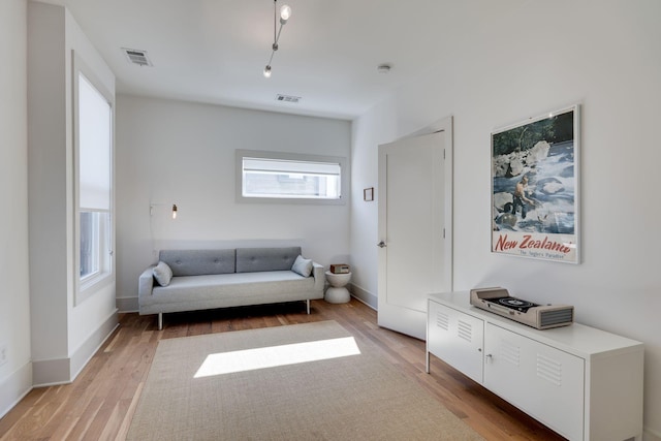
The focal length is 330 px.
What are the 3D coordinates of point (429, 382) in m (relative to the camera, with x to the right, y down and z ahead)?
(0.75, 1.23, 2.47)

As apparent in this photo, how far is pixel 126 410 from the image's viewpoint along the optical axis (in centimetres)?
210

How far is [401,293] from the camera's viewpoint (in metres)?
3.56

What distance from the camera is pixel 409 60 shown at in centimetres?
316

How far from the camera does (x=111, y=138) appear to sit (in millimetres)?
3623

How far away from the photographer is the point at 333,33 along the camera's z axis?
106 inches

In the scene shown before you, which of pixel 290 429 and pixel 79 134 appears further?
pixel 79 134

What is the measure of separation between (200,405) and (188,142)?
3410mm

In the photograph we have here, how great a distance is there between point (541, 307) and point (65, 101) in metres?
3.54

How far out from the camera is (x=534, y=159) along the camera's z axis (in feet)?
7.33

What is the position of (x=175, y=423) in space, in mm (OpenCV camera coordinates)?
(-931, 1219, 1956)

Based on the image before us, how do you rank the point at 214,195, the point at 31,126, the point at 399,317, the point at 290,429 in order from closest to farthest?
the point at 290,429
the point at 31,126
the point at 399,317
the point at 214,195

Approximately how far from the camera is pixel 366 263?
4.74 meters

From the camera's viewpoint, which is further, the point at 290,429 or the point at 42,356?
the point at 42,356

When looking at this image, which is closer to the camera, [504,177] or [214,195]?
[504,177]

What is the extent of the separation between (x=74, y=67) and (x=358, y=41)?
7.54 feet

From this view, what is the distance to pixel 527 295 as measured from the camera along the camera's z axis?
230 cm

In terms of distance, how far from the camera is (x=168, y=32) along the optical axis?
2.70 m

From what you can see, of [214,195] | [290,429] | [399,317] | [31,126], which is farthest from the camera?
[214,195]

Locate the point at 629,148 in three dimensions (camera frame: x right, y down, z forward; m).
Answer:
(1.61, -0.39, 1.76)

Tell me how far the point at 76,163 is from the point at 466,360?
3.33 m

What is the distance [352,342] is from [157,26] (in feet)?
10.7

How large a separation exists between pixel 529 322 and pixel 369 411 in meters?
1.12
